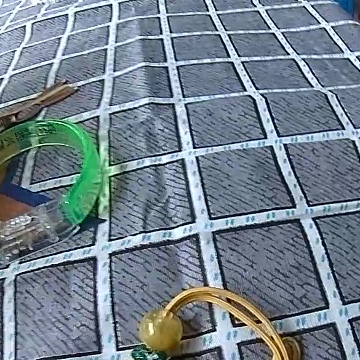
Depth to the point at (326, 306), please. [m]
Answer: Approx. 0.115 metres
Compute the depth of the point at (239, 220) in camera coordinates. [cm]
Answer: Approx. 14.1 centimetres
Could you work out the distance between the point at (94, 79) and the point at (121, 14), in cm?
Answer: Approx. 10.3 centimetres
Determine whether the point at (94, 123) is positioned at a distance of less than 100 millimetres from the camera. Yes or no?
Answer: No
